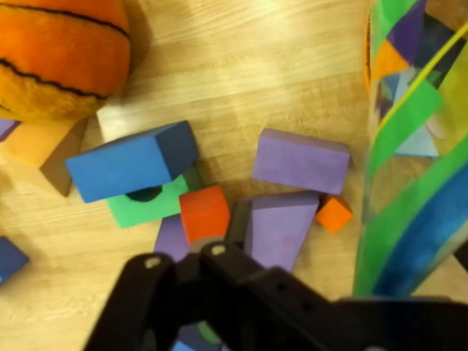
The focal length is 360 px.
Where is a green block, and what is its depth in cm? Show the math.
Pixel: (131, 211)
Edges: (114, 217), (202, 184)
Apparent size = √((202 − 114)² + (217 − 184)²) = 94 px
True size ≈ 8.1 cm
Distance from the camera = focal length × true size / apparent size = 360 × 8.1 / 94 = 31.0 cm
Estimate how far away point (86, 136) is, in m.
0.334
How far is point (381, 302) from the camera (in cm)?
9.5
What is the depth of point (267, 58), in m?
0.302
